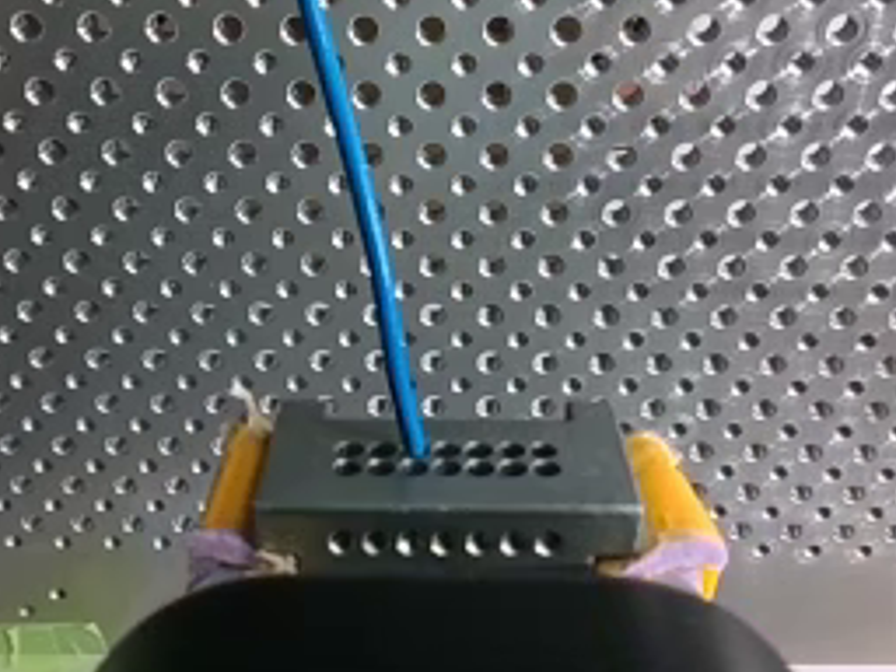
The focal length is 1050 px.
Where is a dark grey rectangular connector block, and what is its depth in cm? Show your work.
Location: (519, 498)
Edge pixels: (260, 488), (635, 488)
Span in the image = 635 - 260 = 375 px
Real span ≈ 3.9 cm
Depth = focal length · real span / span in the image = 1050 · 3.9 / 375 = 10.9 cm
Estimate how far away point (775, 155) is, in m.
0.32
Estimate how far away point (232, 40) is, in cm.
30.9
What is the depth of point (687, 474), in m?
0.39
